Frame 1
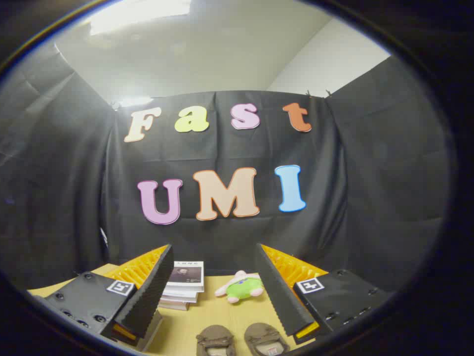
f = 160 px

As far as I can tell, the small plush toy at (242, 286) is 18.2 inches from the camera.
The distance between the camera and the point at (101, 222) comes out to 31.4 inches.
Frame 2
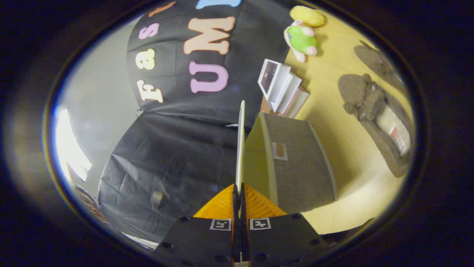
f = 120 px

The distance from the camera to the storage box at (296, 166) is 7.8 inches.
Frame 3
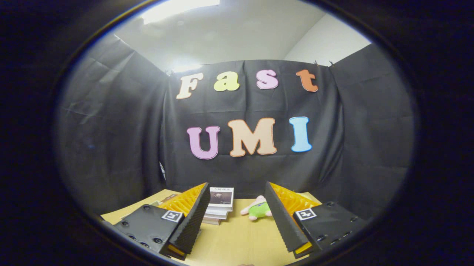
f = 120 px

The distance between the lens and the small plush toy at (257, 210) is 19.3 inches.
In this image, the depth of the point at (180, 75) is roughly 44.1 inches.
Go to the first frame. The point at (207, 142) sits 40.7 inches from the camera.
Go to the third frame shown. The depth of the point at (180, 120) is 41.4 inches.
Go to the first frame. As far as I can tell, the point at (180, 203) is 37.0 inches from the camera.
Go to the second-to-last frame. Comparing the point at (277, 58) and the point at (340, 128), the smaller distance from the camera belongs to the point at (340, 128).
